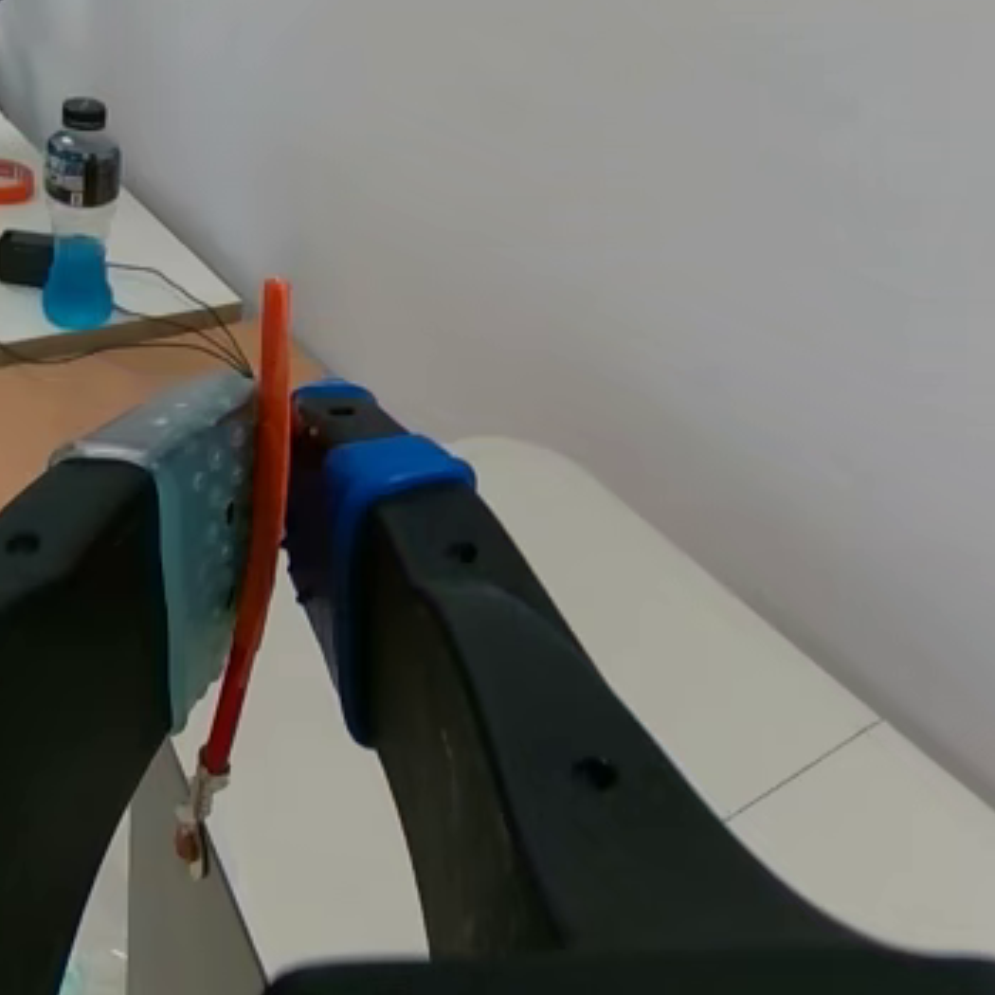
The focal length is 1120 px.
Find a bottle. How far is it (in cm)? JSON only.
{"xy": [78, 154], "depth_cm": 100.8}
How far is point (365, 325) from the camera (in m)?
1.065
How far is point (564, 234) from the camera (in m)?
0.837
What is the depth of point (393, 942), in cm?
42.4
